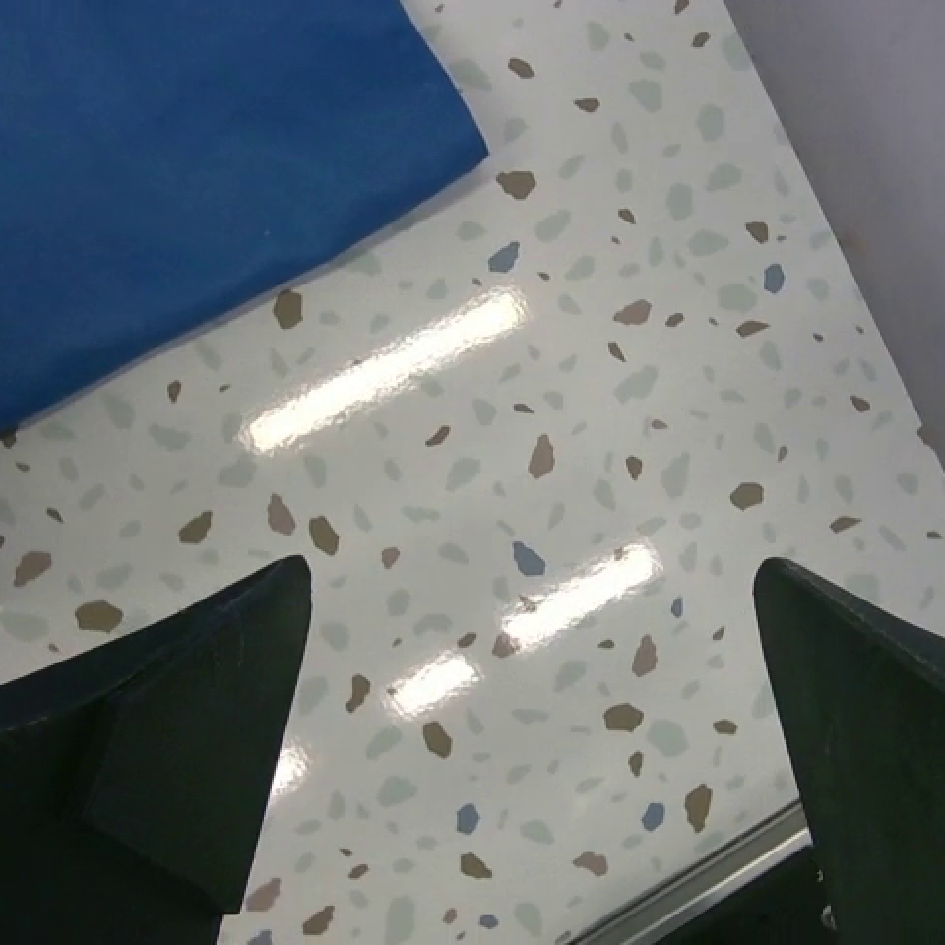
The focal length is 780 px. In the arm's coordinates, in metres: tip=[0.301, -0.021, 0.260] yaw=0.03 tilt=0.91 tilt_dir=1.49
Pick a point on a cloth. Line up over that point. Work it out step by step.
Cloth: pixel (119, 168)
Spot straight below the gripper: (471, 530)
Error right in the image: about -0.163 m
Error up in the image: about 0.167 m
Image right, in the arm's axes = (cos(yaw), sin(yaw)) = (cos(0.03), sin(0.03)) = (1.000, 0.030)
Image up, in the arm's axes = (-sin(yaw), cos(yaw)) = (-0.030, 1.000)
Move = error right * image right + error up * image up = -0.163 * (1.000, 0.030) + 0.167 * (-0.030, 1.000) = (-0.168, 0.162) m
New position = tip + move = (0.301, -0.021) + (-0.168, 0.162) = (0.133, 0.141) m
Length of the move = sqrt((-0.168)^2 + 0.162^2) = 0.233 m
Already lined up (within 0.02 m)? 0.233 >= 0.02, so no
